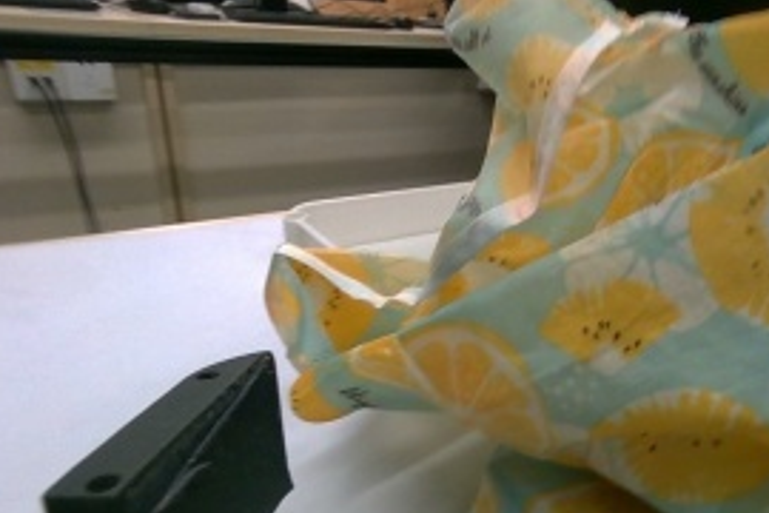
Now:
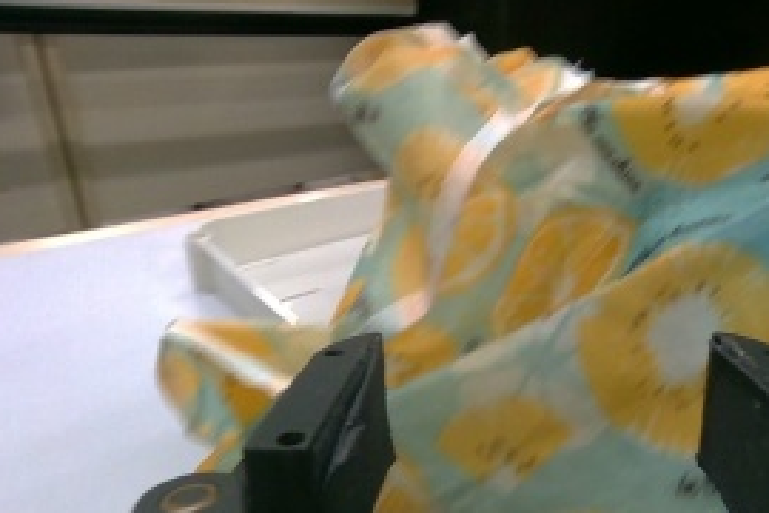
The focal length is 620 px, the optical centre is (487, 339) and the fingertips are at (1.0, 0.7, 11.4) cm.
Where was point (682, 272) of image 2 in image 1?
out of view
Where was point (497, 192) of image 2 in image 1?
[601, 122]
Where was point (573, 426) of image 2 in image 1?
[684, 306]
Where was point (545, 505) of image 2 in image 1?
[652, 384]
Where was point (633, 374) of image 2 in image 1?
[747, 256]
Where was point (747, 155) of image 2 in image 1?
out of view
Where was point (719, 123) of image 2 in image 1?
out of view
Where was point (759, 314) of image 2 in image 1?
out of view
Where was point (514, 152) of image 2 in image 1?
[618, 84]
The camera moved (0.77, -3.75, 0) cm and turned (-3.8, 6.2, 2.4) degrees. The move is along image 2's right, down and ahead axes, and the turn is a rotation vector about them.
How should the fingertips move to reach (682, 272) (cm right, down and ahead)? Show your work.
Match in image 1: out of view, so can't triangulate
Estimated depth ≈ 13.5 cm
Right of the camera = (x - centre x) · depth / focal length = (682 - 487) · 13.5 / 620 = 4.2 cm
Down from the camera = (y - centre y) · depth / focal length = (272 - 339) · 13.5 / 620 = -1.5 cm
Offset = (right, down, depth) - fingertips = (4.2, -1.5, 13.5) - (1.0, 0.7, 11.4) = (3.2, -2.2, 2.1) cm
If I closed now, would that point be between the fingertips? no
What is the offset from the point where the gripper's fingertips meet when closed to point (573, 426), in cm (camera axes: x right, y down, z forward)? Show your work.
Match in image 1: (684, 306)
Lens distortion: small
Corrected for the turn = (684, 306) rotated by (3.8, -6.2, -2.4) degrees = (611, 259)
Disparity in y = 259 - 426 = -167 px
Pixels from centre = 259 - 339 = -80 px
Depth = (focal length · move down - pixels from centre · move ahead) / disparity = (620 · (-3.75) - (-80) · 0) / (-167) = (-2325 - 0) / (-167) = -2325 / (-167) = 13.9 cm
Right of the camera = (x - centre x) · depth / focal length = (573 - 487) · 13.9 / 620 = 1.9 cm
Down from the camera = (y - centre y) · depth / focal length = (426 - 339) · 13.9 / 620 = 2.0 cm
Offset = (right, down, depth) - fingertips = (1.9, 2.0, 13.9) - (1.0, 0.7, 11.4) = (0.9, 1.3, 2.5) cm
If I closed now, would that point be between the fingertips? no
